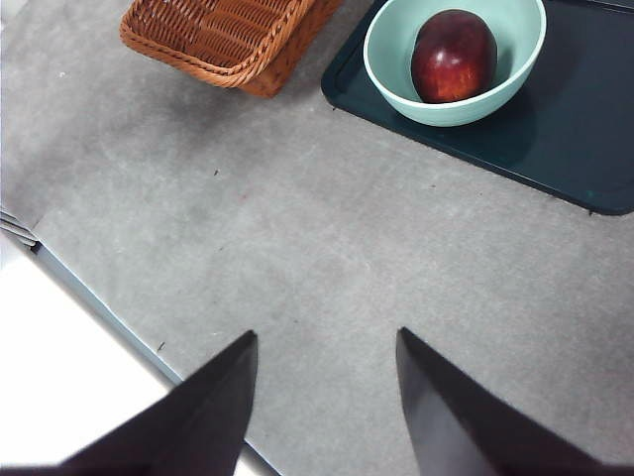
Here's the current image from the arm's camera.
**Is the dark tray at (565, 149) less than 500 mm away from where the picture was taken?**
Yes.

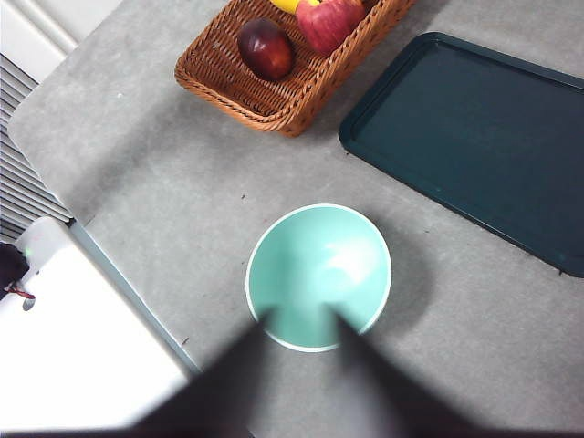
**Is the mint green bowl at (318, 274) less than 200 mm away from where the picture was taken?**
No.

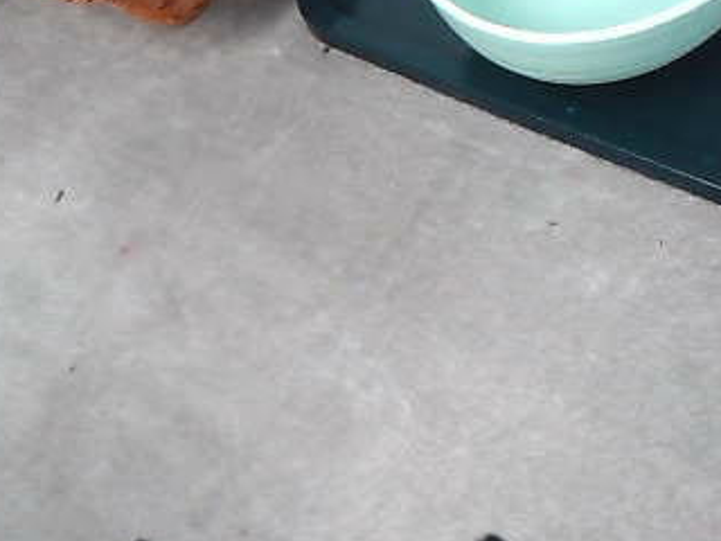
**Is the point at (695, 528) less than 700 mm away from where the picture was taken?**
Yes.

